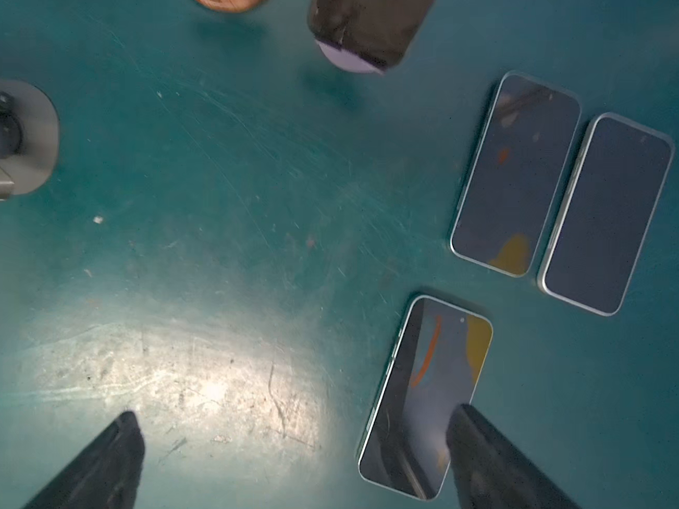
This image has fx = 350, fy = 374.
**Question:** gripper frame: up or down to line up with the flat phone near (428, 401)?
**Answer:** For pointing at the flat phone near (428, 401), the required vertical shift in the gripper's own frame is down.

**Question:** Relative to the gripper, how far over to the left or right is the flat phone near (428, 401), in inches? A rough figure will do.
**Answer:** Best guess: 5 inches right.

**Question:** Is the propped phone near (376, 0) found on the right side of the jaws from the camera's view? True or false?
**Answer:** True.

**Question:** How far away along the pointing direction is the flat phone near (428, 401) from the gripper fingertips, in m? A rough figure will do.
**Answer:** 0.14 meters ahead.

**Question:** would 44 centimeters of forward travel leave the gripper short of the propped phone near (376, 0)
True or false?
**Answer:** False.

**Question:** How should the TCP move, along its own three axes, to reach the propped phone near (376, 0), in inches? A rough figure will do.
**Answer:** The gripper should go 2 inches right, 4 inches up and 8 inches forward.

